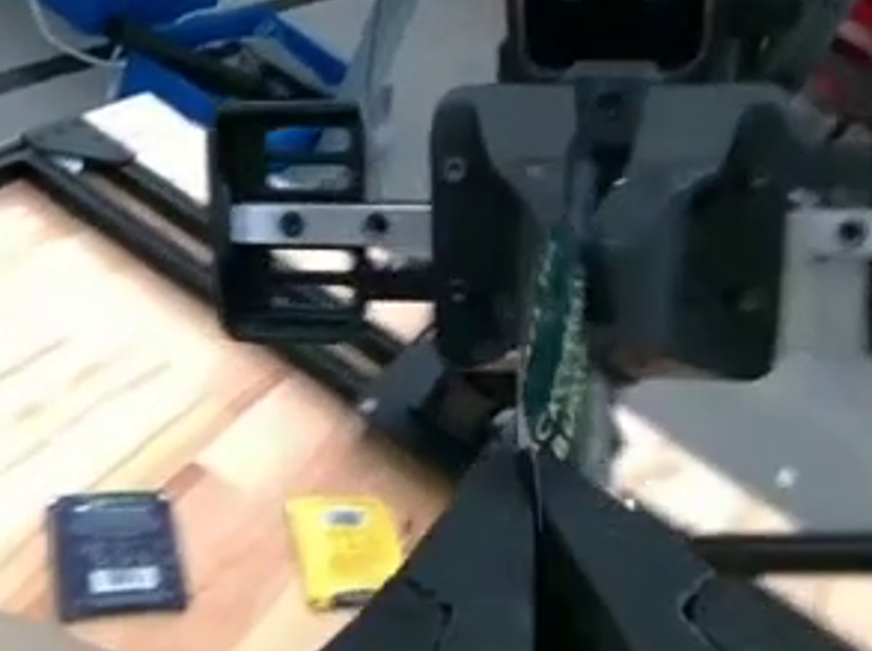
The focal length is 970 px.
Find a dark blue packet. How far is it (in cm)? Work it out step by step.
Position in the image: (111, 527)
Endpoints: (51, 559), (176, 548)
Span in the image = sqrt((176 - 51)^2 + (559 - 548)^2) = 125 px
Physical span: about 6.3 cm
Distance from the camera = focal length * physical span / span in the image = 970 * 6.3 / 125 = 48.9 cm
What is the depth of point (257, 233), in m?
0.223
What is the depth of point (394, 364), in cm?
67.7
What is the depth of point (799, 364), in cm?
293.8
